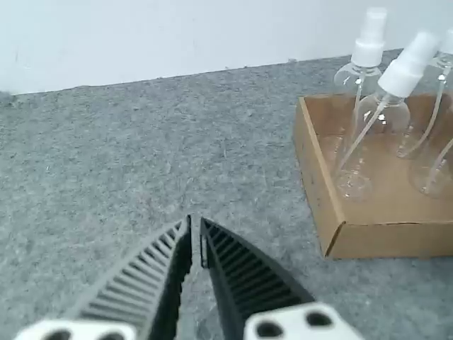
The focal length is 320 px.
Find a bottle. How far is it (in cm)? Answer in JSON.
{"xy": [383, 118], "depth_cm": 25.6}
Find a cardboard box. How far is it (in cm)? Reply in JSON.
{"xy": [400, 222], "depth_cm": 23.9}
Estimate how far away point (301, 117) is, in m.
0.35
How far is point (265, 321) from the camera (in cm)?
7.4
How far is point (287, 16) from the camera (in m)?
0.47
